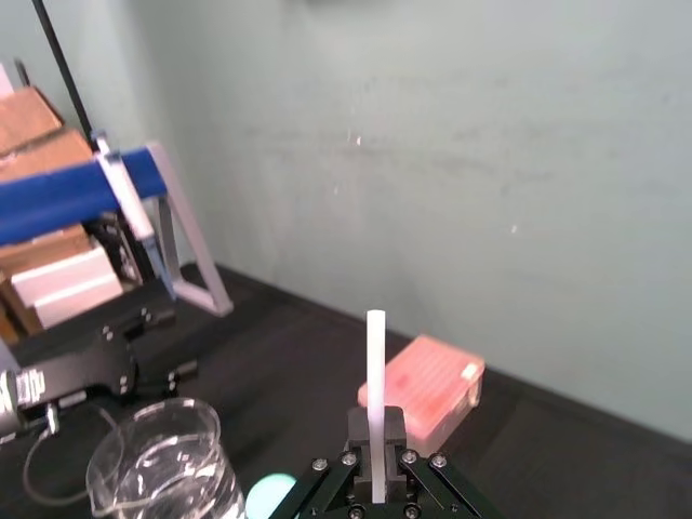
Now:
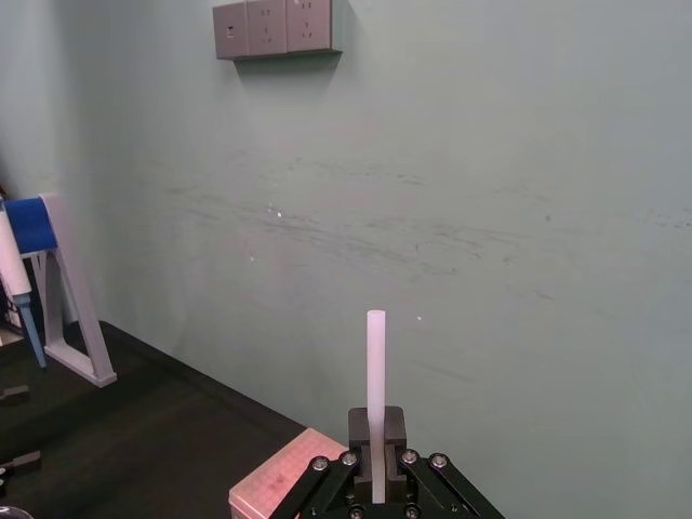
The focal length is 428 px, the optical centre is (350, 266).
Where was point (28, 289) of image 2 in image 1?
[152, 231]
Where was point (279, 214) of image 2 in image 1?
[359, 141]
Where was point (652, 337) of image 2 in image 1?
out of view
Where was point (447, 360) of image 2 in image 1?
[546, 269]
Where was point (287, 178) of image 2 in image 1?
[363, 101]
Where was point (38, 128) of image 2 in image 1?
[119, 91]
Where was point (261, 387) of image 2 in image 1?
[355, 313]
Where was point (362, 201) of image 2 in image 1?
[445, 113]
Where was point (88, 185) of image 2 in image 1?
[171, 139]
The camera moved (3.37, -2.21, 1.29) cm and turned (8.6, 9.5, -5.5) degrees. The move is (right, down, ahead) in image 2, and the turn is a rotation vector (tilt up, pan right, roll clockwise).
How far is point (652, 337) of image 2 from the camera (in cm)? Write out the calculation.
Match in image 1: out of view, so can't triangulate
Depth by eye ~ 55.2 cm
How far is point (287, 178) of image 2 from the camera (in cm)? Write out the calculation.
Match in image 1: (363, 101)
Lens distortion: small
Corrected for the turn = (363, 101) rotated by (-8.6, -9.5, 5.5) degrees = (305, 169)
Shift in x = 305 - 287 = 18 px
Pixels from centre = 305 - 350 = -45 px
Depth = (focal length * move right - pixels from centre * move ahead) / shift = (428 * 3.37 - (-45) * 1.29) / 18 = (1442.36 - (-58.05)) / 18 = 1500.41 / 18 = 83.4 cm
